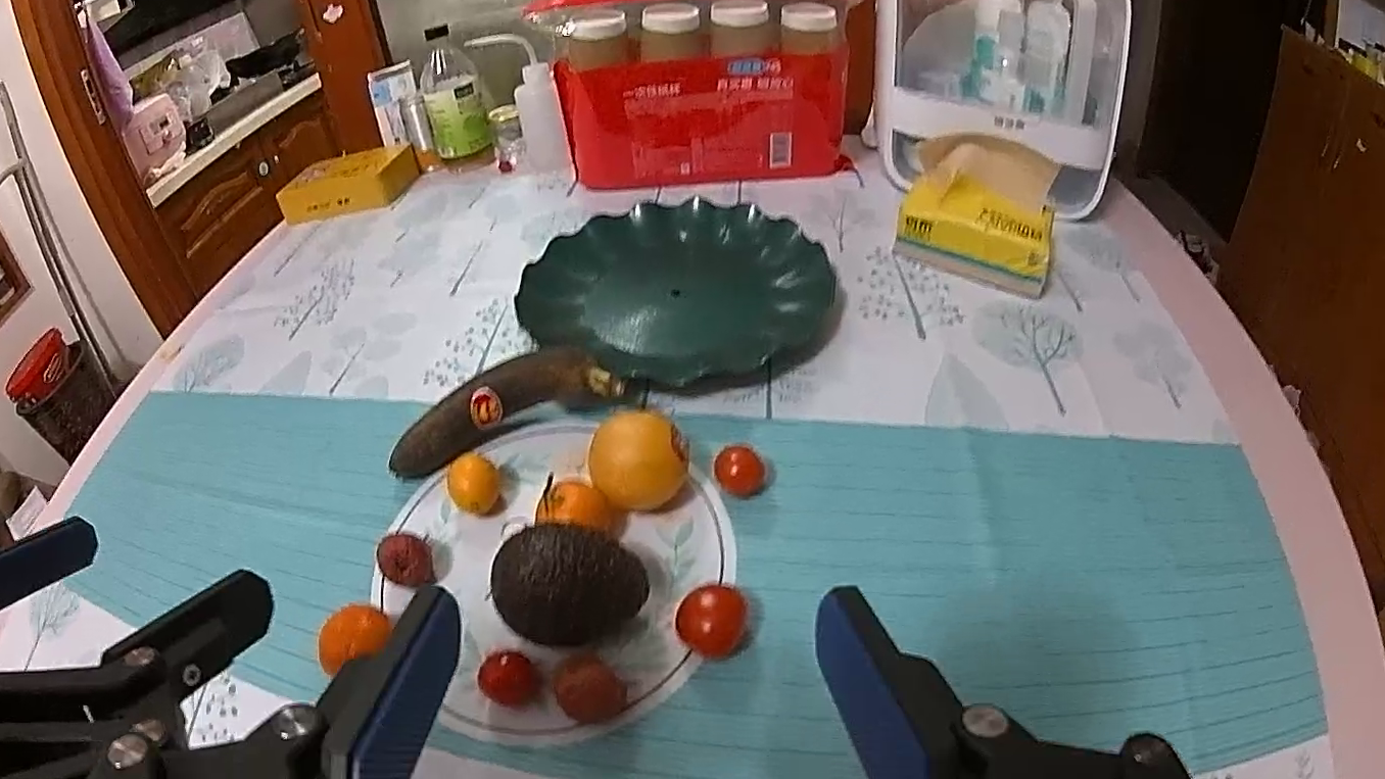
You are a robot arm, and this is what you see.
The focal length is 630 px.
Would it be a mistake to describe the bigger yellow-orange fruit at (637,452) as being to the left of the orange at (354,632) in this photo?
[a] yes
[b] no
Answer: a
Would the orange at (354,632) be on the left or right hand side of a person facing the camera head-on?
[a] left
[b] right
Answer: b
